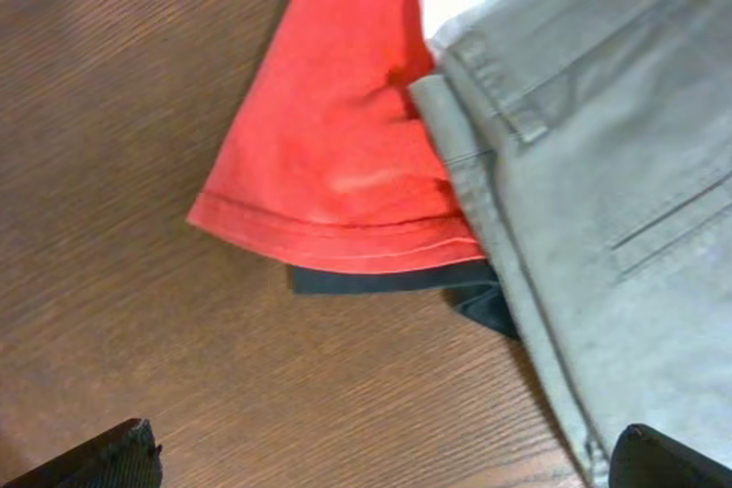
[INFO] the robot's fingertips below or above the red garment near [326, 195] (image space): Below
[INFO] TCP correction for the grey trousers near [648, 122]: Right by 10.1 centimetres, up by 4.5 centimetres
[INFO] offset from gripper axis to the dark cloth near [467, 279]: Right by 3.5 centimetres, down by 2.1 centimetres
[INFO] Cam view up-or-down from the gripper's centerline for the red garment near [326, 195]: Up
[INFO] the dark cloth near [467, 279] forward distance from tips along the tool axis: 12.0 centimetres
